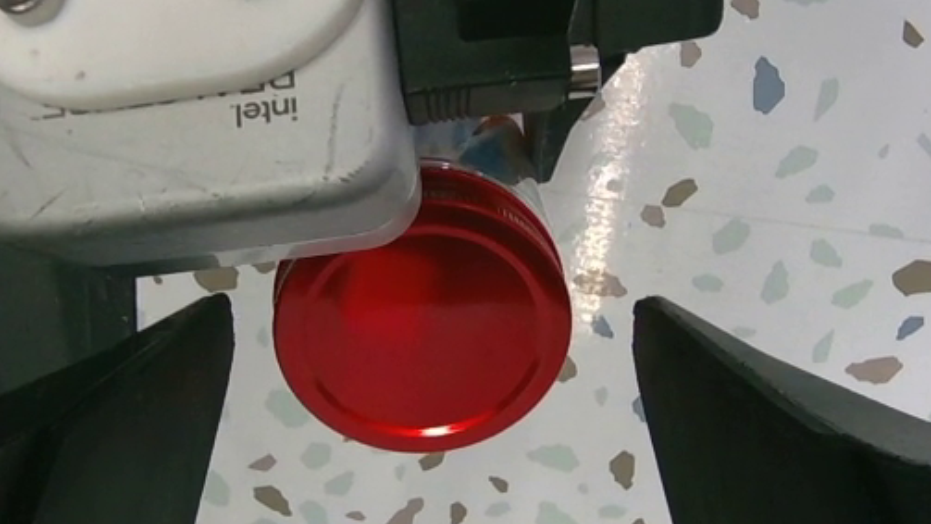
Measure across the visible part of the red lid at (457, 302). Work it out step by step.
Real size ≈ 6.3 cm
Edges: (307, 408), (548, 239)
Size in pixels = √((548 - 307)² + (408 - 239)²) = 294 px
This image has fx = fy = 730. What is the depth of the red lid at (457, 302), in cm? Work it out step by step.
Depth = focal length · real size / size in pixels = 730 · 6.3 / 294 = 15.6 cm
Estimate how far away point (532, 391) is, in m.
0.15
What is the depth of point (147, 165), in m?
0.06
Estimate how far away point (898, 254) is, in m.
0.27
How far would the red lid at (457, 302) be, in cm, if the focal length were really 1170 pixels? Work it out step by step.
Depth = focal length · real size / size in pixels = 1170 · 6.3 / 294 = 25.1 cm
